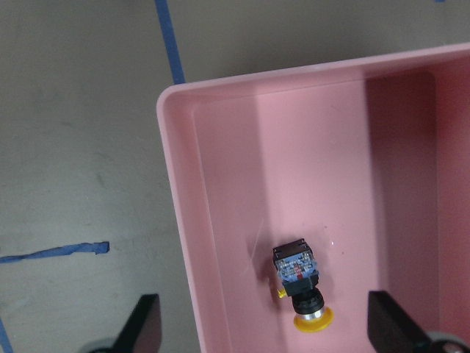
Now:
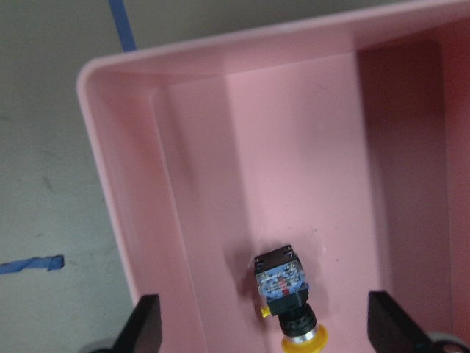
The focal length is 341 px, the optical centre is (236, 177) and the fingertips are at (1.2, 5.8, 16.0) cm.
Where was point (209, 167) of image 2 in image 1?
[238, 170]
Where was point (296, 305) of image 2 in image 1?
[308, 288]
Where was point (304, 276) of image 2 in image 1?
[315, 264]
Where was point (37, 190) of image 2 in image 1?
[90, 186]
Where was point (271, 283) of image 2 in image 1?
[288, 269]
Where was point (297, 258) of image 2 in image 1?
[310, 249]
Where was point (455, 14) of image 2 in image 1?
[446, 58]
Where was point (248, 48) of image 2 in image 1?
[281, 78]
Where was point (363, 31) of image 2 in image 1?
[372, 67]
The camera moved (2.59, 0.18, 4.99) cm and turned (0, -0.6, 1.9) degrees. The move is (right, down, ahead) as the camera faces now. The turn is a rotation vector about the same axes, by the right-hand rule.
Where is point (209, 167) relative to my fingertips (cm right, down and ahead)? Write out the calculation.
Match in image 1: (238, 170)
Lens distortion: small
Corrected for the turn = (238, 170) rotated by (0, 0.6, -1.9) degrees = (241, 170)
Parallax in x = 241 - 209 = 32 px
Pixels from centre = 241 - 236 = 5 px
Depth = (focal length * move right - pixels from centre * move ahead) / parallax = (341 * 2.59 - 5 * 4.99) / 32 = (883.19 - 24.95) / 32 = 858.24 / 32 = 26.8 cm
Right of the camera = (x - centre x) * depth / focal length = (209 - 236) * 26.8 / 341 = -2.1 cm
Down from the camera = (y - centre y) * depth / focal length = (167 - 177) * 26.8 / 341 = -0.8 cm
Offset = (right, down, depth) - fingertips = (-2.1, -0.8, 26.8) - (1.2, 5.8, 16.0) = (-3.3, -6.6, 10.8) cm
Between the fingers? no
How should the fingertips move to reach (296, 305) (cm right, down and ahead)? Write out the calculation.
Match in image 1: (308, 288)
Lens distortion: small
Corrected for the turn = (308, 288) rotated by (0, 0.6, -1.9) degrees = (315, 286)
Parallax in x = 315 - 296 = 19 px
Pixels from centre = 315 - 236 = 79 px
Depth = (focal length * move right - pixels from centre * move ahead) / parallax = (341 * 2.59 - 79 * 4.99) / 19 = (883.19 - 394.21) / 19 = 488.98 / 19 = 25.7 cm
Right of the camera = (x - centre x) * depth / focal length = (296 - 236) * 25.7 / 341 = 4.5 cm
Down from the camera = (y - centre y) * depth / focal length = (305 - 177) * 25.7 / 341 = 9.6 cm
Offset = (right, down, depth) - fingertips = (4.5, 9.6, 25.7) - (1.2, 5.8, 16.0) = (3.3, 3.8, 9.7) cm
Between the fingers? no
